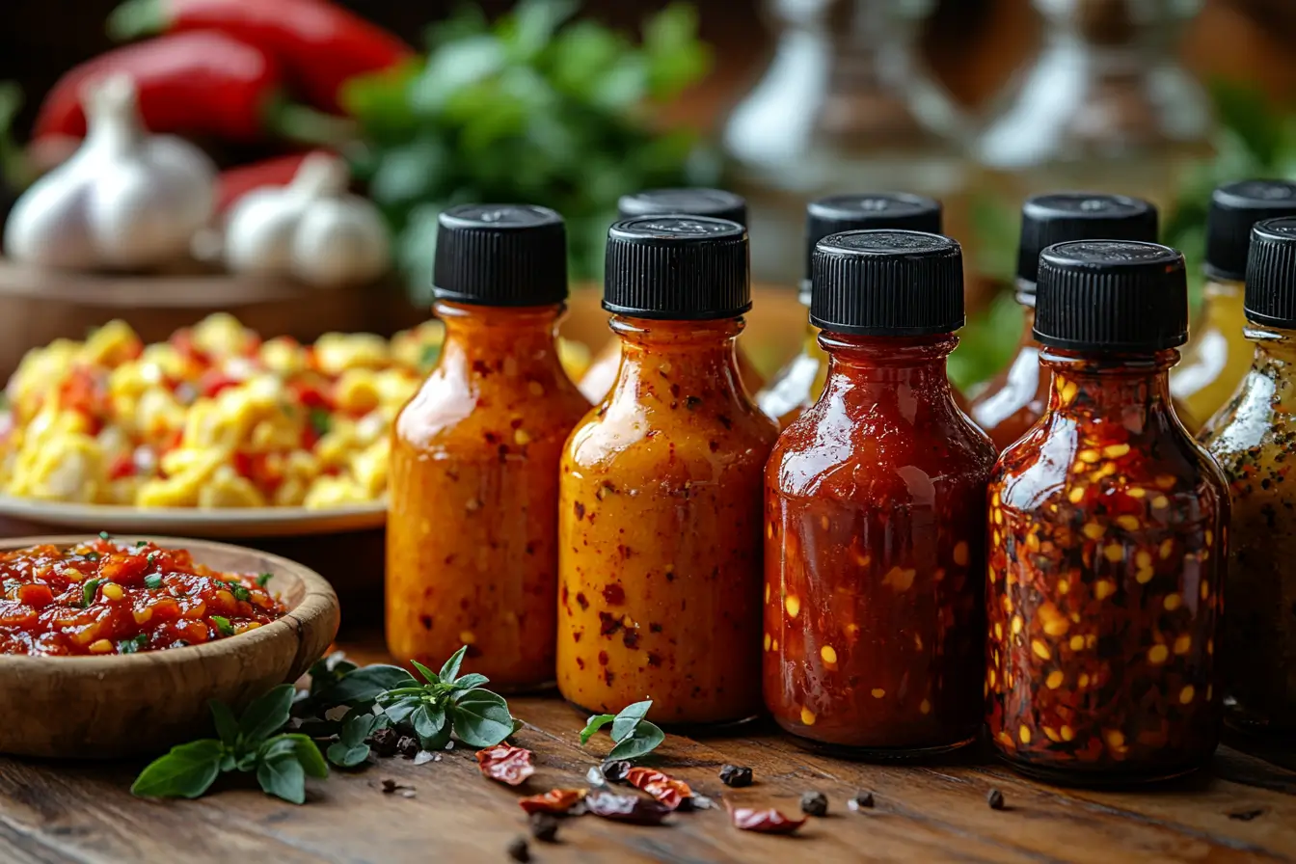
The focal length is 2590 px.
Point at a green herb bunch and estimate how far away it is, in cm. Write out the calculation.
Location: (240, 754)
Opposite edges: (131, 788), (310, 739)
Size in the image = sqrt((310 - 131)^2 + (788 - 739)^2) = 186 px
True size ≈ 4.2 cm
Distance from the camera = focal length * true size / size in the image = 2590 * 4.2 / 186 = 58.5 cm
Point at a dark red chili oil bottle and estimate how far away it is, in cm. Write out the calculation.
Location: (1106, 536)
Opposite edges: (1102, 781), (1114, 241)
Size in the image = sqrt((1114 - 1102)^2 + (781 - 241)^2) = 540 px
True size ≈ 12.0 cm
Distance from the camera = focal length * true size / size in the image = 2590 * 12.0 / 540 = 57.6 cm
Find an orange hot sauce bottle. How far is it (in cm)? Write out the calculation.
Location: (666, 489)
Opposite edges: (659, 717), (678, 217)
Size in the image = sqrt((678 - 659)^2 + (717 - 217)^2) = 500 px
True size ≈ 12.0 cm
Distance from the camera = focal length * true size / size in the image = 2590 * 12.0 / 500 = 62.2 cm
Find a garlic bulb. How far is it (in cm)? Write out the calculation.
Location: (309, 229)
Opposite edges: (226, 227), (389, 234)
Size in the image = sqrt((389 - 226)^2 + (234 - 227)^2) = 163 px
True size ≈ 6.4 cm
Distance from the camera = focal length * true size / size in the image = 2590 * 6.4 / 163 = 101.7 cm
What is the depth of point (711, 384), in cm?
62.0
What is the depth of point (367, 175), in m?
1.110
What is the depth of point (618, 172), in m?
1.103
